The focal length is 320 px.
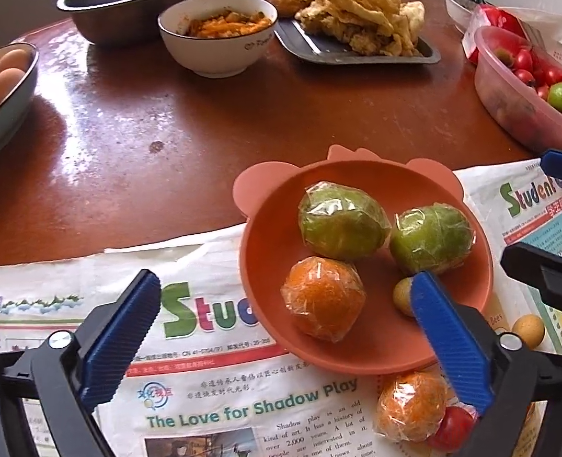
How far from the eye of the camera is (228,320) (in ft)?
0.563

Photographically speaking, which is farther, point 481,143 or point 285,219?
point 481,143

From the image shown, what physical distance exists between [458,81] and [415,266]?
29.4 centimetres

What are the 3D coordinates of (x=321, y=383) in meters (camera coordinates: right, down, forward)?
(0.022, 0.084, 0.160)

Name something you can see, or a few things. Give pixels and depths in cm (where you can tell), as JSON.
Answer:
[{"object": "small brown fruit", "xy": [402, 296]}, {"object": "cherry tomato", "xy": [455, 427], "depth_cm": 12.9}, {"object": "newspaper", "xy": [23, 325], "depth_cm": 14.9}, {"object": "orange eared bowl", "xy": [264, 273], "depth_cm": 17.1}]

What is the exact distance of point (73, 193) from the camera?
0.671 feet

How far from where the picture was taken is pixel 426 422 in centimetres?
12.3

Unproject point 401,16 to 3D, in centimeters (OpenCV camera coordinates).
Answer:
(15.4, -26.2, 32.1)

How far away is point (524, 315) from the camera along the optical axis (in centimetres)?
18.4

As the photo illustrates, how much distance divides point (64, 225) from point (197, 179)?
10.5cm

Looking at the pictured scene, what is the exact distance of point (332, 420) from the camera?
15.0 centimetres

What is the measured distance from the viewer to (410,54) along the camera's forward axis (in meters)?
0.320

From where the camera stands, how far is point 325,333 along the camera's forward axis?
0.148 meters

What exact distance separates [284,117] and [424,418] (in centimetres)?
24.0

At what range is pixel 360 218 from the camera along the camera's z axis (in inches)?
6.49

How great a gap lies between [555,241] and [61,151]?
1.468ft

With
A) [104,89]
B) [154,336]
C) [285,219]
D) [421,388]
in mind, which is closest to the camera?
[421,388]

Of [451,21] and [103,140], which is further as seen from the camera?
[451,21]
